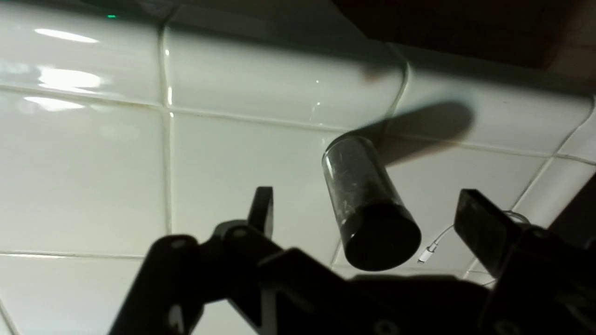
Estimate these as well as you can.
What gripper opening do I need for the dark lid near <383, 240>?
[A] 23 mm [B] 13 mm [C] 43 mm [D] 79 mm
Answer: [C]
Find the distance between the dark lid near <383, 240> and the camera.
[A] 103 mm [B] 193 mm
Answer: [B]
